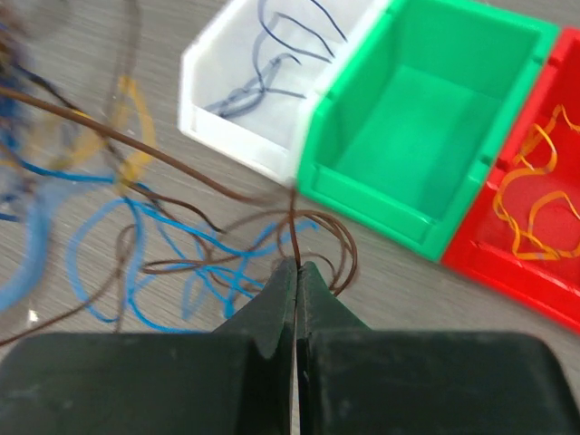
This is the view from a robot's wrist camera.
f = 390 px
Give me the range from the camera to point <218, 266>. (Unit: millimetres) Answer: 326 millimetres
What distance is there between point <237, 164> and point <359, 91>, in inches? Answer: 5.0 inches
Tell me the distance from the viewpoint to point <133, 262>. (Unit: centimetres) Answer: 34.0 centimetres
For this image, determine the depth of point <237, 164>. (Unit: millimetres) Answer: 360 millimetres
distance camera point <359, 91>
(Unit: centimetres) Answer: 30.3 centimetres
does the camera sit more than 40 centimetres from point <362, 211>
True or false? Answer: false
